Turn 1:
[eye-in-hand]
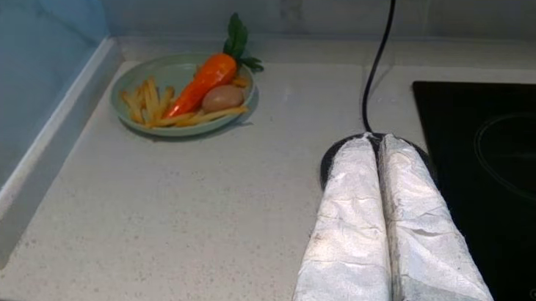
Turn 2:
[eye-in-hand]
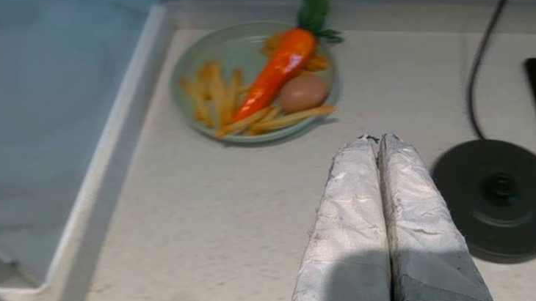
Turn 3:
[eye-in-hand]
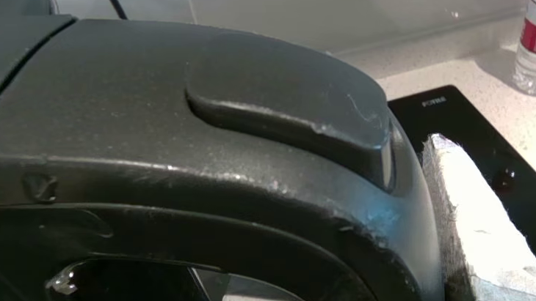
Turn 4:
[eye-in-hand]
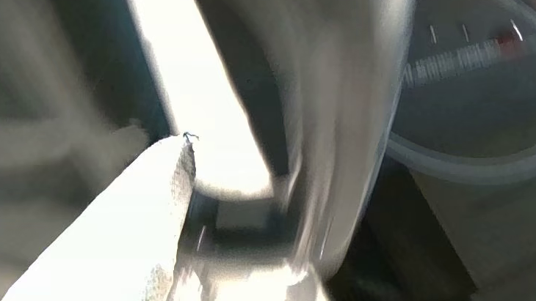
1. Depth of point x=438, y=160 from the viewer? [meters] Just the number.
0.291
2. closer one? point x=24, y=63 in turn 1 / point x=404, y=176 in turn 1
point x=404, y=176 in turn 1
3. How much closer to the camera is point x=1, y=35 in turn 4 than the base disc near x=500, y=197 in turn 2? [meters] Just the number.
0.112
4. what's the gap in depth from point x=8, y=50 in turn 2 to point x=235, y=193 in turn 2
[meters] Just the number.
0.124
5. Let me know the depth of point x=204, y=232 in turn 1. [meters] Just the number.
0.528
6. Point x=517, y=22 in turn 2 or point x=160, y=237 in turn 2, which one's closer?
point x=160, y=237 in turn 2
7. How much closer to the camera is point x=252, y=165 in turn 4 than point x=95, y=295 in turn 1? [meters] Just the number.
0.188
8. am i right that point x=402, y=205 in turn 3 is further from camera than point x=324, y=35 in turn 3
no
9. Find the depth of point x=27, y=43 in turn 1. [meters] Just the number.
0.587
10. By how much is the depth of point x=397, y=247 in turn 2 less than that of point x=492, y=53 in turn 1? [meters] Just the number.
0.659
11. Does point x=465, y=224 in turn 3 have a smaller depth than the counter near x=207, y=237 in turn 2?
yes
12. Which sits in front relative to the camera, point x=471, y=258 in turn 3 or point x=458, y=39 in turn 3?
point x=471, y=258 in turn 3
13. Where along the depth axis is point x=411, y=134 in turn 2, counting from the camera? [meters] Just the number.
0.530
